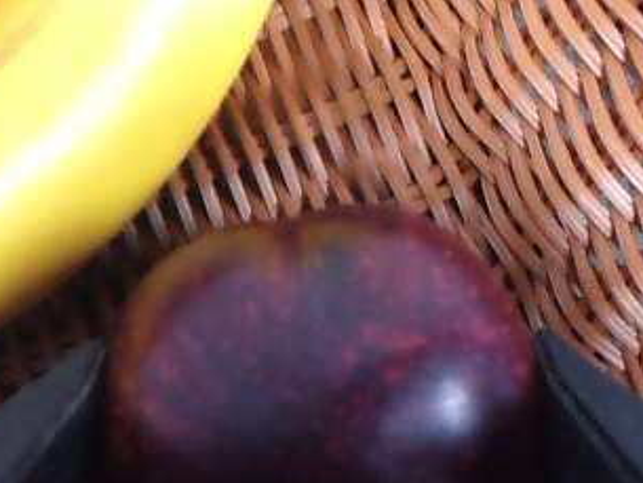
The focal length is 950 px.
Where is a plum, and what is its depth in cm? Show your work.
Pixel: (323, 429)
Opposite edges: (106, 422), (540, 422)
Size in pixels = 540 - 106 = 434 px
True size: about 4.7 cm
Distance = focal length * true size / size in pixels = 950 * 4.7 / 434 = 10.3 cm
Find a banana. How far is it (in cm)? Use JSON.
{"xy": [15, 70], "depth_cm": 13.5}
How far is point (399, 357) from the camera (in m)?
0.098
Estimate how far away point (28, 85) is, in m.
0.134
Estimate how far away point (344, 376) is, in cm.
9.6
